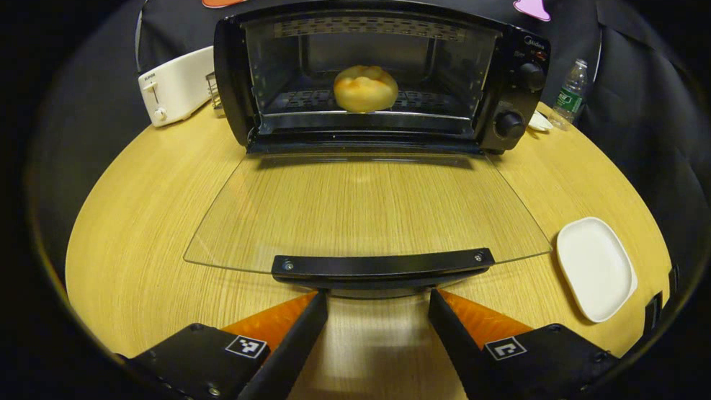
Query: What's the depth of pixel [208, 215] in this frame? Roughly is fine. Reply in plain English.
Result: The camera sees pixel [208, 215] at a depth of 7in.
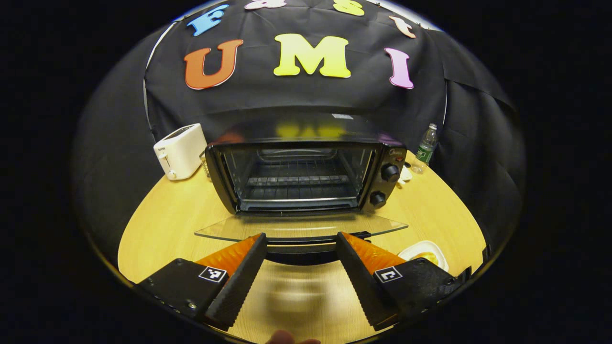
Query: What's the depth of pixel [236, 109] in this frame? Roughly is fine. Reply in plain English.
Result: The camera sees pixel [236, 109] at a depth of 21in.
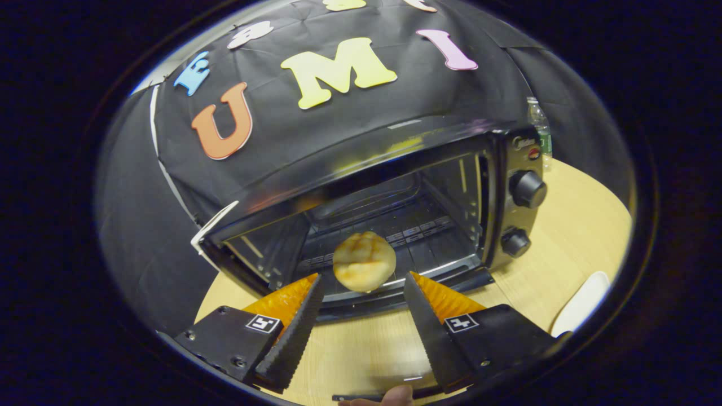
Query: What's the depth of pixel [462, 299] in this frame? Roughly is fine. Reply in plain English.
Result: The camera sees pixel [462, 299] at a depth of 3in.
